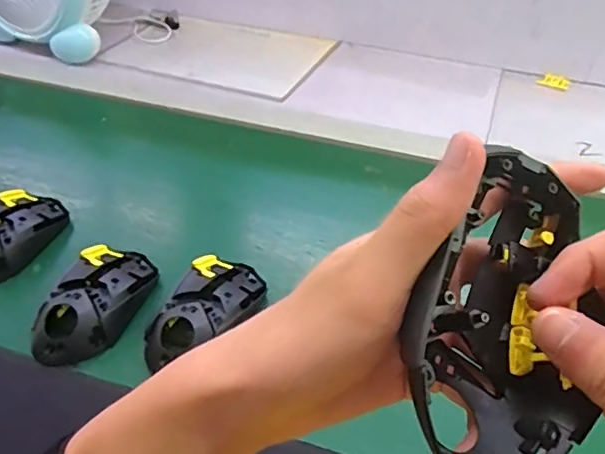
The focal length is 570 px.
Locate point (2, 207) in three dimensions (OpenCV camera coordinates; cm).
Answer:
(-28.1, -1.8, 55.4)

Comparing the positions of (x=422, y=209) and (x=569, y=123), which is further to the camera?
(x=569, y=123)

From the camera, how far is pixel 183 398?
206mm

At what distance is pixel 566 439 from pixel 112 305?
14.41 inches

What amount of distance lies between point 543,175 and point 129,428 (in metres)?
0.179

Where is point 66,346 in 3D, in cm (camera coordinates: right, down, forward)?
(-17.8, 9.0, 44.2)

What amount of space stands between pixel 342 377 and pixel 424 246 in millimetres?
55

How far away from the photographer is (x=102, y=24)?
3.045 feet

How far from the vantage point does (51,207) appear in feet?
1.874

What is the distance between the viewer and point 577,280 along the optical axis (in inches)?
7.27

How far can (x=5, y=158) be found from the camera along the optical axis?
0.727 m

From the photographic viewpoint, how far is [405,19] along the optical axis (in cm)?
87.9

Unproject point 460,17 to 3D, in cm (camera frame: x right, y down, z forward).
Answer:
(23.5, -31.1, 83.1)

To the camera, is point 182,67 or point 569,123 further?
point 182,67

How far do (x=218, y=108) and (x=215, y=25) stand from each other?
290mm

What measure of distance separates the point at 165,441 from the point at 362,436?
0.233 m

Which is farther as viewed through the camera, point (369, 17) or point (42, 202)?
point (369, 17)

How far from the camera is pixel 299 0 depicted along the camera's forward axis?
3.085 ft

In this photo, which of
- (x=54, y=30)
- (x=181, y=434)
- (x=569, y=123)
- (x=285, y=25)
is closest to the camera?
(x=181, y=434)

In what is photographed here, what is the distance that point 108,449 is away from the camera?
217mm

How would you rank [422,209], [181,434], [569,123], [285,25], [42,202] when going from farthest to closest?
[285,25] → [569,123] → [42,202] → [181,434] → [422,209]

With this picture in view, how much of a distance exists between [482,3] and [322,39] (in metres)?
0.256

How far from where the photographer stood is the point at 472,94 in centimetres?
78.0
